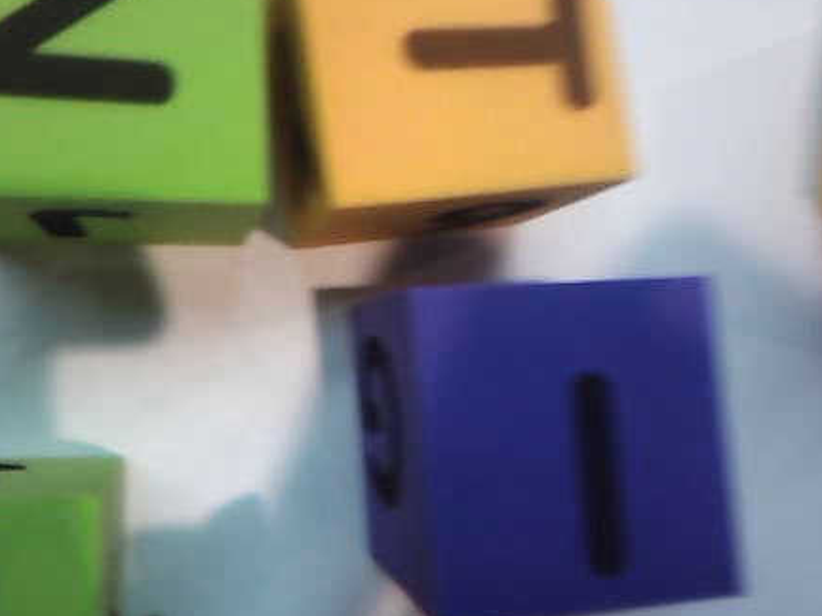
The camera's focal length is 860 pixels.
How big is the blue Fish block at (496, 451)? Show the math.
Actual size ≈ 6.2 cm
Endpoints: (366, 465), (719, 428)
Apparent size = √((719 - 366)² + (465 - 428)²) = 355 px
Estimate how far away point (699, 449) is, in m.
0.14
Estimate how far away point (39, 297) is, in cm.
16.6
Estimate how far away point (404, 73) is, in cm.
13.2
